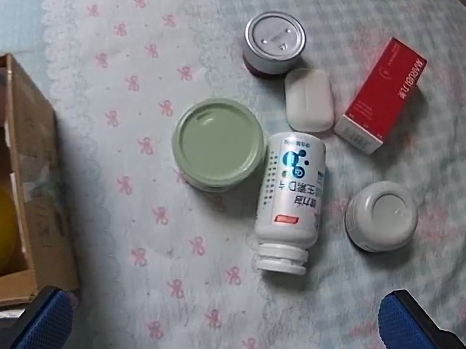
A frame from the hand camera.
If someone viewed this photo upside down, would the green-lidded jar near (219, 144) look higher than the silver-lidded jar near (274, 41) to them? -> yes
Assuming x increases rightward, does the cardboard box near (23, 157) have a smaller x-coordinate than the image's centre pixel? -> yes
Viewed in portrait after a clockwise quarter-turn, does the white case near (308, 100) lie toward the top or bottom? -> bottom
